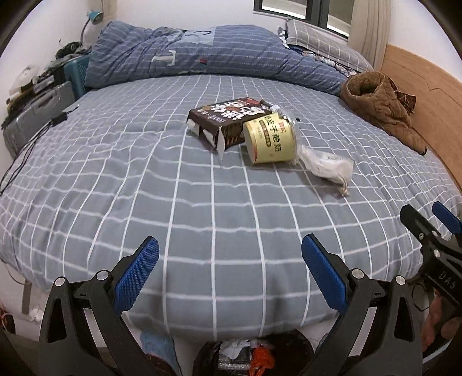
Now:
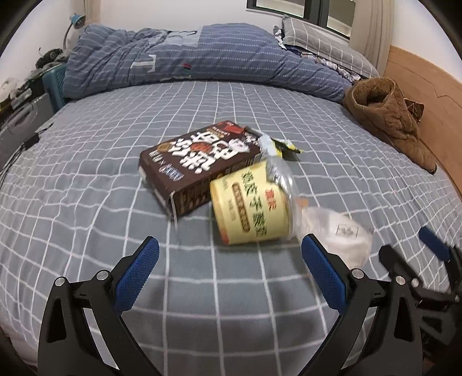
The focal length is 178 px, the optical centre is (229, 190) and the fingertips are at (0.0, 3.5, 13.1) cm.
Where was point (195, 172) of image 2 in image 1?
[232, 119]
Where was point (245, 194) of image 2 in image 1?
[267, 124]
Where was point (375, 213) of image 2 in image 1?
[362, 165]
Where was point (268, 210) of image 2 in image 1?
[281, 132]
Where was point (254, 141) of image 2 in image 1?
[267, 108]
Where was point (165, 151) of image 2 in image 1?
[208, 109]
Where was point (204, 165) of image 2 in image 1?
[237, 117]
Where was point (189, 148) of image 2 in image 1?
[225, 109]
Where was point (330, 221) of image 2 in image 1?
[323, 155]
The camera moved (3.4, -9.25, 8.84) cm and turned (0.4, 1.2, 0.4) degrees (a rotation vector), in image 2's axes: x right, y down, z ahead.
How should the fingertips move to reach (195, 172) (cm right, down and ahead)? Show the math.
Match in image 1: (232, 119)
Lens distortion: too large to triangulate
Depth ≈ 18.1 cm
Right of the camera = (x − centre x) × depth / focal length = (195 − 229) × 18.1 / 178 = -3.5 cm
Down from the camera = (y − centre y) × depth / focal length = (172 − 190) × 18.1 / 178 = -1.8 cm
From the fingertips = (right, down, depth) − fingertips = (-3.5, -1.8, 18.1) − (0.0, 3.5, 13.1) = (-3.5, -5.3, 5.0) cm
Between the fingers? no
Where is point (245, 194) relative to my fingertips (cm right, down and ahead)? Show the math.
Match in image 1: (267, 124)
Lens distortion: too large to triangulate
Depth ≈ 14.4 cm
Right of the camera = (x − centre x) × depth / focal length = (245 − 229) × 14.4 / 178 = 1.3 cm
Down from the camera = (y − centre y) × depth / focal length = (194 − 190) × 14.4 / 178 = 0.3 cm
From the fingertips = (right, down, depth) − fingertips = (1.3, 0.3, 14.4) − (0.0, 3.5, 13.1) = (1.3, -3.2, 1.3) cm
Between the fingers? no
